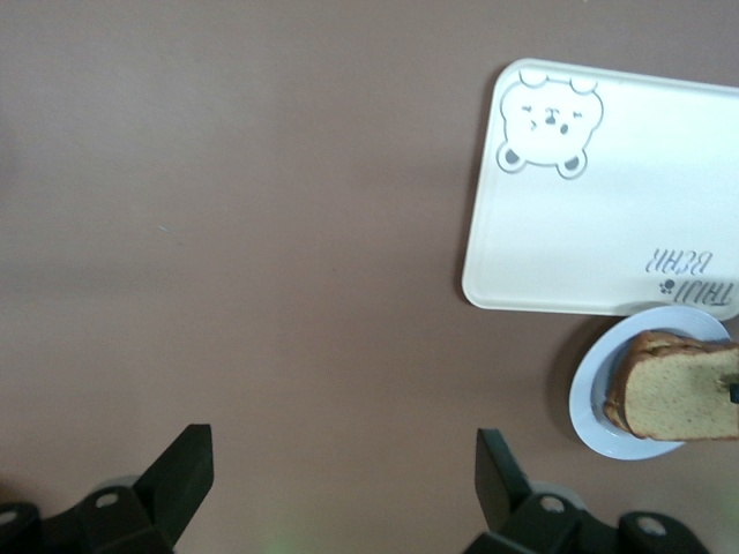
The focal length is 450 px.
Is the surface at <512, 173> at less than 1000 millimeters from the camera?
yes

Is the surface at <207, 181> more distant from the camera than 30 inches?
no

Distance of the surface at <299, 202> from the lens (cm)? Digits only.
47.1

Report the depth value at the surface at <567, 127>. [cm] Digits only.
47.5

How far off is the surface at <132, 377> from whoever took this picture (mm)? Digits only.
510

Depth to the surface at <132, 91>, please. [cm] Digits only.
42.1

